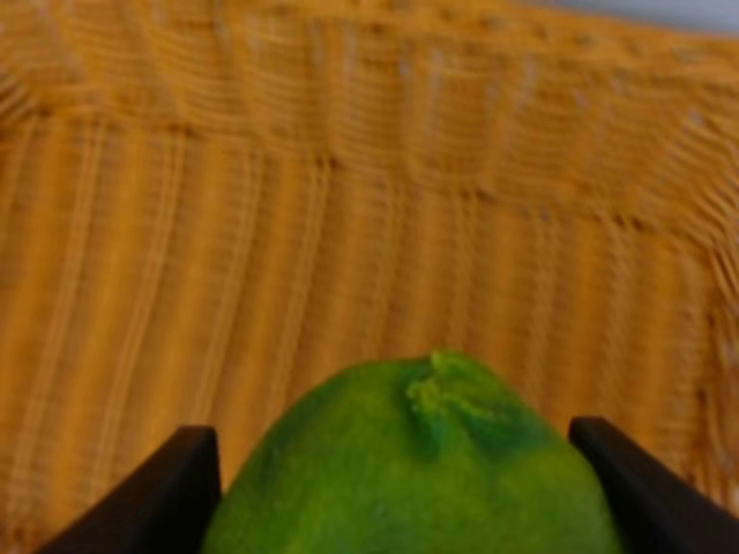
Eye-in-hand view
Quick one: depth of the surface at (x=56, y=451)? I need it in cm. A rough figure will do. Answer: 22 cm
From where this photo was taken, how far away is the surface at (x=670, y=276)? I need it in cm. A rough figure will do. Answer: 22 cm
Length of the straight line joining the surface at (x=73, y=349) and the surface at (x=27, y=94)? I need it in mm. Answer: 83 mm
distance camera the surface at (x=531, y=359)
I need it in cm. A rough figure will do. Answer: 22 cm
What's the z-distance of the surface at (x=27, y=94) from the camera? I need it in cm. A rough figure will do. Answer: 23 cm
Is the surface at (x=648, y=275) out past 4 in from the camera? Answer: yes
